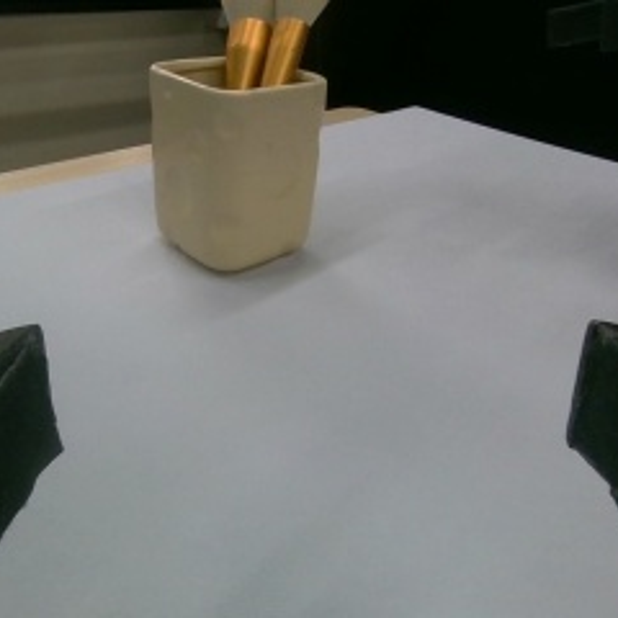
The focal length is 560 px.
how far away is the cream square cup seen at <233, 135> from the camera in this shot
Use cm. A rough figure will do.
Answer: 29
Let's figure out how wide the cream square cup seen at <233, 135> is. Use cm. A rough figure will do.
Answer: 10
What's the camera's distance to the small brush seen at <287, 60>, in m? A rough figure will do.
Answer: 0.32
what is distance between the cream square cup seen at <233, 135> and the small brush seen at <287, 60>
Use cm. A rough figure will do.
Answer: 7
